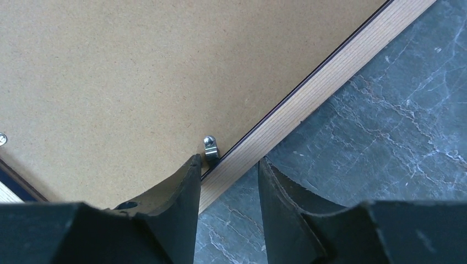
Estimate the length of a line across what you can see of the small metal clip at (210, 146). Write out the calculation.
Physical size: about 2.0 cm
Endpoints: (208, 136), (214, 165)
Size in the image = sqrt((214 - 208)^2 + (165 - 136)^2) = 30 px
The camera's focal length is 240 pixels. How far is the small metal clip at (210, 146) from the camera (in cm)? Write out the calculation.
Depth = focal length * physical size / size in the image = 240 * 2.0 / 30 = 16.0 cm
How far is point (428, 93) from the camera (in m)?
0.145
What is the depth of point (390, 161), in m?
0.155
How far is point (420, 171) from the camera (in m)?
0.155
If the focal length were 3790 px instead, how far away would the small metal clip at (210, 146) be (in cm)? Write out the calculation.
Depth = focal length * physical size / size in the image = 3790 * 2.0 / 30 = 252.7 cm
